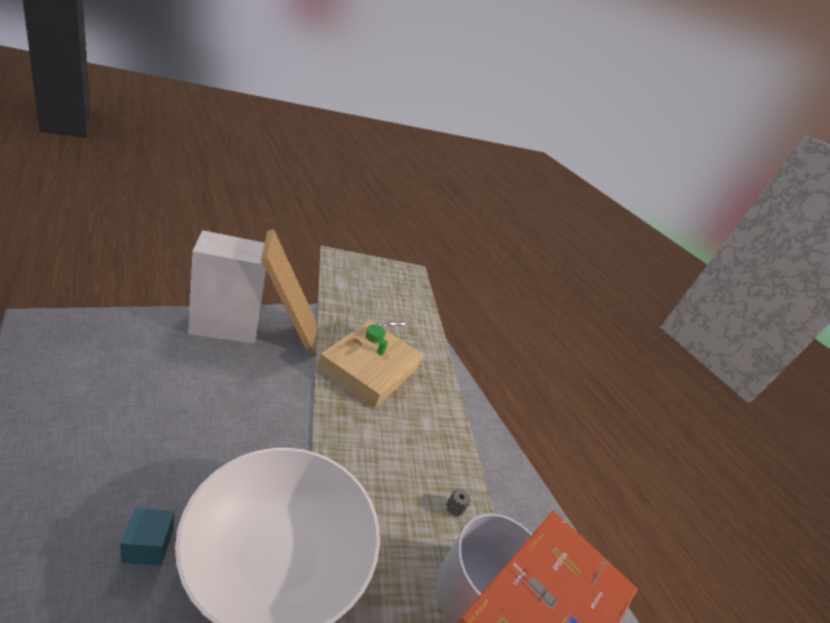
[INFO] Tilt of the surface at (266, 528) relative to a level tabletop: 0 deg
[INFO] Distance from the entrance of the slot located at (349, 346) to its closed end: 0.6cm
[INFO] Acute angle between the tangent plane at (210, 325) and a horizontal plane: 90 deg
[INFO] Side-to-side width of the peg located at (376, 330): 2.7cm
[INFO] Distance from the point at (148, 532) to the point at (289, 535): 11.9cm
